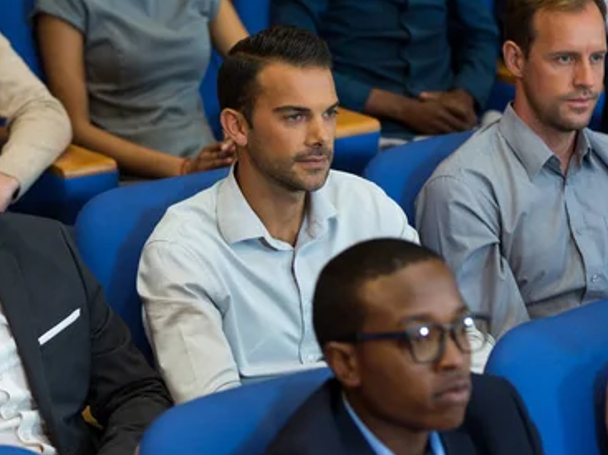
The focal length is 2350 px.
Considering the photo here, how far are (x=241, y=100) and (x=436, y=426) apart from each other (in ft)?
4.27

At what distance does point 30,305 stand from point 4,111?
1357 millimetres

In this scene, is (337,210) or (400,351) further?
(337,210)

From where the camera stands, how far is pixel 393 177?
3953mm

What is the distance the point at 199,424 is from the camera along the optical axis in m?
2.54

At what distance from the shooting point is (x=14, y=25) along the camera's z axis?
4.97 m

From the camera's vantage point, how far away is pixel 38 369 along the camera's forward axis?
3.28 metres

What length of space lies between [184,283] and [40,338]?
0.25 meters

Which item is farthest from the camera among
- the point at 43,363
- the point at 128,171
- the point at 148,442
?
the point at 128,171

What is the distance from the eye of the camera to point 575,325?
3.04m

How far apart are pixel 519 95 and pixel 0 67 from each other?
1.13 m

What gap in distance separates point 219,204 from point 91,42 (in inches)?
58.4

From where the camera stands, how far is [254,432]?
2607 millimetres

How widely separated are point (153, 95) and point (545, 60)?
1.29 meters

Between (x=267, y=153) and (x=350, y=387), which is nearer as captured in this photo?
(x=350, y=387)

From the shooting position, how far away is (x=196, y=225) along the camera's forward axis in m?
3.53

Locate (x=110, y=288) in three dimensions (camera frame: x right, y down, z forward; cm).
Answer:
(-30, 9, 360)

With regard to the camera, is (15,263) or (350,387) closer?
(350,387)

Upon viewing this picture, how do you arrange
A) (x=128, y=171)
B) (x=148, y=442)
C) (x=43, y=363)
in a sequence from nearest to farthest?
1. (x=148, y=442)
2. (x=43, y=363)
3. (x=128, y=171)

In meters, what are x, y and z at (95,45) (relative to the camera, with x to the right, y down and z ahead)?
(-0.44, -0.39, 5.00)

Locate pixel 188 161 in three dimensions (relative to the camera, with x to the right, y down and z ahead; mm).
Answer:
(-222, -127, 4495)

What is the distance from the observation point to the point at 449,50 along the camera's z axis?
5734 mm

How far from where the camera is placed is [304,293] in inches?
141
